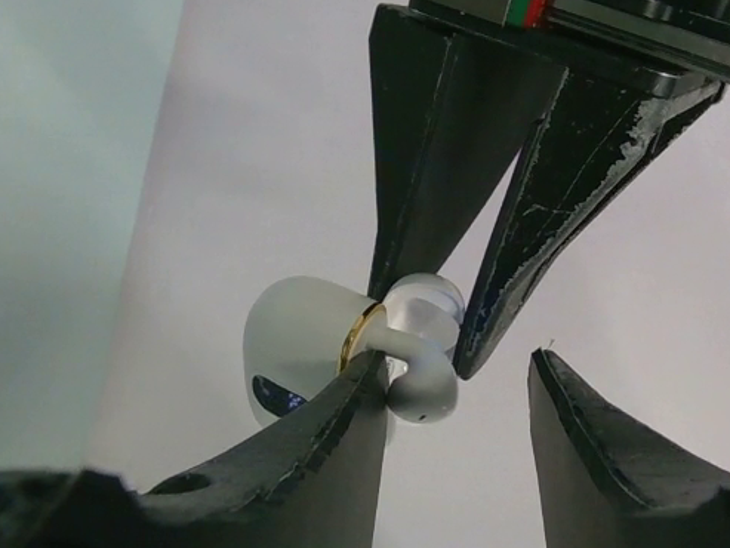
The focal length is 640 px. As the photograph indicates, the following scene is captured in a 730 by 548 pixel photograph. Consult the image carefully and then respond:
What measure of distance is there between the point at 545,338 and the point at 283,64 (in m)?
0.37

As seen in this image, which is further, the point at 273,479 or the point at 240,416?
the point at 240,416

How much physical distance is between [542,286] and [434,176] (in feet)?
1.53

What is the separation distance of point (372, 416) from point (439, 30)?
0.08 metres

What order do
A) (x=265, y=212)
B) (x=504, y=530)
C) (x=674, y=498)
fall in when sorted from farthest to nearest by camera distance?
(x=265, y=212) > (x=504, y=530) > (x=674, y=498)

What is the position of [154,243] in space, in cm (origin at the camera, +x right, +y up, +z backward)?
(-19.0, 2.8, -62.1)

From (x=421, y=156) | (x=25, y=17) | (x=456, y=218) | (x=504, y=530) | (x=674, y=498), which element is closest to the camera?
(x=674, y=498)

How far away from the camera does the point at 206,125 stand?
634mm

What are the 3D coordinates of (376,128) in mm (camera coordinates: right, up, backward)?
(3, 35, -154)

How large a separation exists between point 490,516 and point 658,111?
521 mm

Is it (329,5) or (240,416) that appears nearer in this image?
(240,416)

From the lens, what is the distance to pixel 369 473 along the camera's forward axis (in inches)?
4.52

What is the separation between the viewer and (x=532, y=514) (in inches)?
22.29

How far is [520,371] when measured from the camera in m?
0.58

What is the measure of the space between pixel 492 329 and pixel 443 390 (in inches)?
0.77

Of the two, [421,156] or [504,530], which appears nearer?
[421,156]

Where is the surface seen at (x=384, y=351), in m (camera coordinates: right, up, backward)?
(0.005, -0.017, -0.138)

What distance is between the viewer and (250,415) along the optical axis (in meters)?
0.59

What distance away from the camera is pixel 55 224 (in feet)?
1.65

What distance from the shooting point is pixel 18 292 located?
47.2 centimetres

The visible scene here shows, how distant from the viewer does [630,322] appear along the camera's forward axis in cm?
58.4

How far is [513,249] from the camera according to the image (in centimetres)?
14.1
